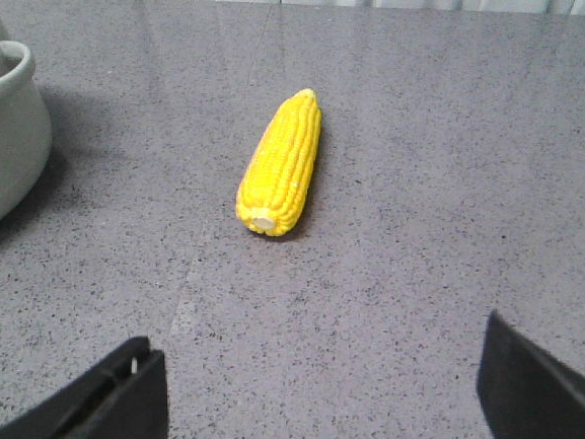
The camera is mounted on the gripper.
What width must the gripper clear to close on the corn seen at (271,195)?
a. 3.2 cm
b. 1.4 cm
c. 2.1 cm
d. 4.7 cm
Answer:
d
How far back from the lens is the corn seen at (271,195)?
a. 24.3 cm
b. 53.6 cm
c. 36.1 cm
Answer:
c
